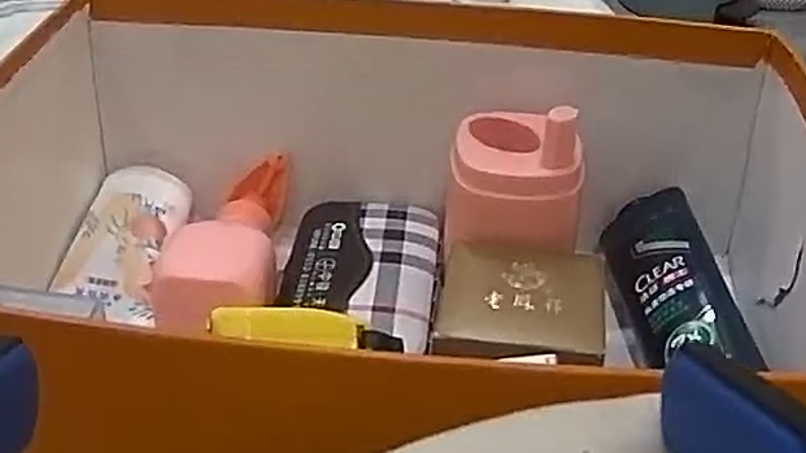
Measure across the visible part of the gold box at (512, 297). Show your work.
True size ≈ 5.7 cm
Edges: (441, 291), (605, 307)
Size in the image = √((605 - 441)² + (307 - 291)²) = 165 px
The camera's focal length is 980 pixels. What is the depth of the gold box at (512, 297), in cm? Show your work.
Depth = focal length × true size / size in the image = 980 × 5.7 / 165 = 33.9 cm
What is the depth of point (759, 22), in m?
1.76
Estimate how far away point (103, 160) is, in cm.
42.0
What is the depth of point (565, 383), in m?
0.20
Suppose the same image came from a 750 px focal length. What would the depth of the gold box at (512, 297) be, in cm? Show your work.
Depth = focal length × true size / size in the image = 750 × 5.7 / 165 = 25.9 cm
